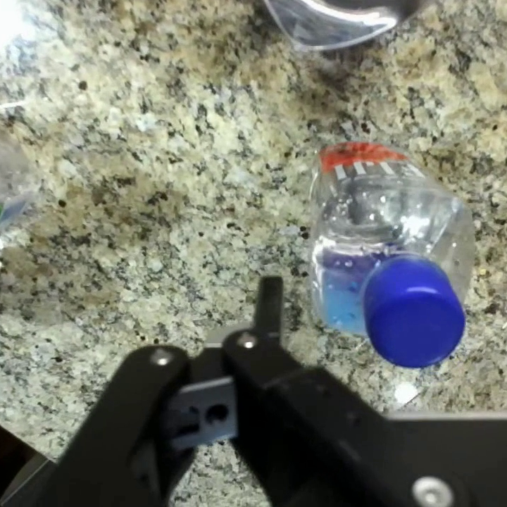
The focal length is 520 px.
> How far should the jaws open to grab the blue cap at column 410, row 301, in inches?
1.1 inches
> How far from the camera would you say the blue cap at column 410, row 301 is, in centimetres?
14.9 centimetres
